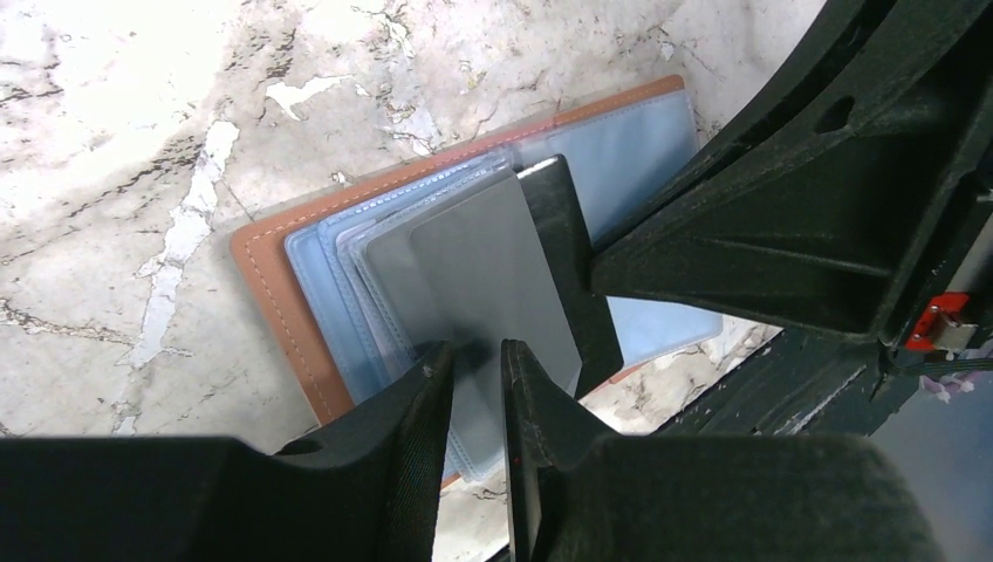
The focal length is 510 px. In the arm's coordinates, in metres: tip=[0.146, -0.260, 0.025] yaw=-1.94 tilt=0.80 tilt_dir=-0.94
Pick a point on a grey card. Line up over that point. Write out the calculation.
Grey card: pixel (480, 264)
Going straight down, the gripper lands at: (466, 343)
Offset right in the picture ≈ 0.005 m
Offset up in the picture ≈ 0.024 m
Picture right, in the arm's axes = (cos(yaw), sin(yaw)) = (cos(-1.94), sin(-1.94)) = (-0.361, -0.933)
Picture up, in the arm's axes = (-sin(yaw), cos(yaw)) = (0.933, -0.361)
Move = offset right × picture right + offset up × picture up = 0.005 × (-0.361, -0.933) + 0.024 × (0.933, -0.361) = (0.021, -0.013) m
New position = tip + move = (0.146, -0.260) + (0.021, -0.013) = (0.167, -0.273) m
Length of the move = √(0.021² + (-0.013)²) = 0.025 m
Already lined up (within 0.02 m)? 0.025 ≥ 0.02, so no
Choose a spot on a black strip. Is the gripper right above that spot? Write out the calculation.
Black strip: pixel (568, 251)
Going straight down, the gripper lands at: (466, 343)
Offset right in the picture ≈ 0.036 m
Offset up in the picture ≈ 0.026 m
Picture right, in the arm's axes = (cos(yaw), sin(yaw)) = (cos(-1.94), sin(-1.94)) = (-0.361, -0.933)
Picture up, in the arm's axes = (-sin(yaw), cos(yaw)) = (0.933, -0.361)
Move = offset right × picture right + offset up × picture up = 0.036 × (-0.361, -0.933) + 0.026 × (0.933, -0.361) = (0.011, -0.043) m
New position = tip + move = (0.146, -0.260) + (0.011, -0.043) = (0.157, -0.303) m
Length of the move = √(0.011² + (-0.043)²) = 0.044 m
Lined up (within 0.02 m)? 0.044 ≥ 0.02, so no
